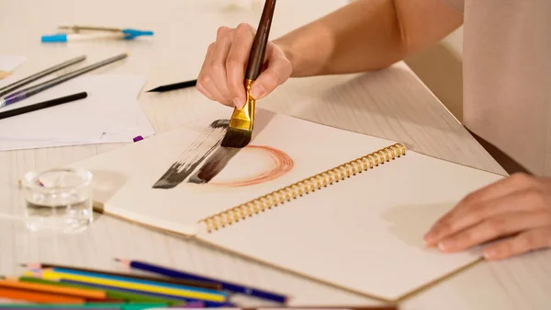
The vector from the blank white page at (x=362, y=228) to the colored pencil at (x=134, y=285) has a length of 21 centimeters.
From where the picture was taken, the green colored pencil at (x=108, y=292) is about 82 centimeters away.
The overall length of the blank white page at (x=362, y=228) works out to 26 centimeters.
